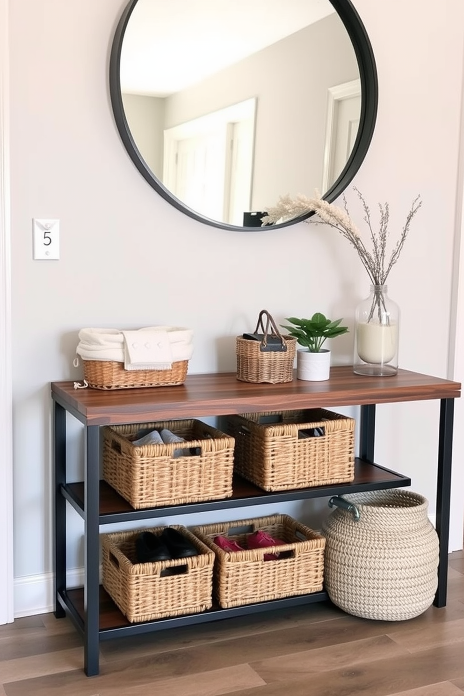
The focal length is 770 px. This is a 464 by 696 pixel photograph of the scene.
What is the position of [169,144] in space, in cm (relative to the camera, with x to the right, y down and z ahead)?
(-19, -62, 233)

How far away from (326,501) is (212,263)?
961 mm

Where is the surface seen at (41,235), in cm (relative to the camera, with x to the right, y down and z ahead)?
(-55, -32, 220)

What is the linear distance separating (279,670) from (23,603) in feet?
2.63

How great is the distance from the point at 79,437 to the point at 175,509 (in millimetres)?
450

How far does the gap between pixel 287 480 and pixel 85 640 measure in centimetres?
70

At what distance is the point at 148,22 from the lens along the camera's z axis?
88.7 inches

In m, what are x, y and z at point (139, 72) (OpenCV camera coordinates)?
(-0.27, -0.81, 2.26)

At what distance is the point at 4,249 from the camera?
2143mm

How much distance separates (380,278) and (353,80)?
667mm

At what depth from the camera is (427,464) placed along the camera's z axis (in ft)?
9.61

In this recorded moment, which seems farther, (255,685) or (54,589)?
(54,589)

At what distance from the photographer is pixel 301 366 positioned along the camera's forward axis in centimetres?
237

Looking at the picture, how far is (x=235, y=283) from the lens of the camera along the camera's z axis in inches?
98.3

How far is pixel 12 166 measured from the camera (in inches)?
84.4

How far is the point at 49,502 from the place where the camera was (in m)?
2.32

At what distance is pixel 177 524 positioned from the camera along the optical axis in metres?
2.48

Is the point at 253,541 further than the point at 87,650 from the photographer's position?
Yes

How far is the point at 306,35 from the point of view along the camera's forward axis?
2486 millimetres

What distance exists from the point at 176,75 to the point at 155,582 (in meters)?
1.48

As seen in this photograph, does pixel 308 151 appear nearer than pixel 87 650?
No
